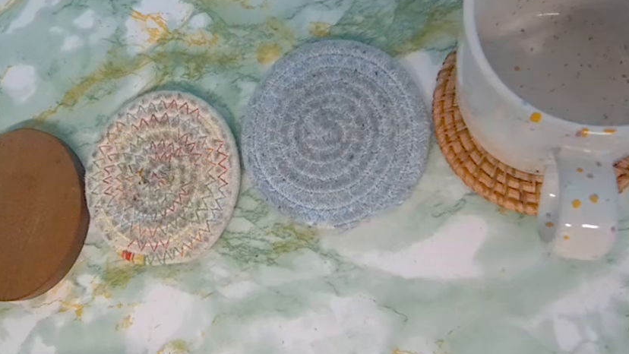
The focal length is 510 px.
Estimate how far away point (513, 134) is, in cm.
19.8
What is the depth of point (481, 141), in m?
0.243
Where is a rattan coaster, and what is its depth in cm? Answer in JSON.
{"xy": [513, 188], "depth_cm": 26.0}
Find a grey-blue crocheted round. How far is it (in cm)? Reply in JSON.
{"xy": [336, 124], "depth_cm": 29.3}
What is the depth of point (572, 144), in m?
0.180
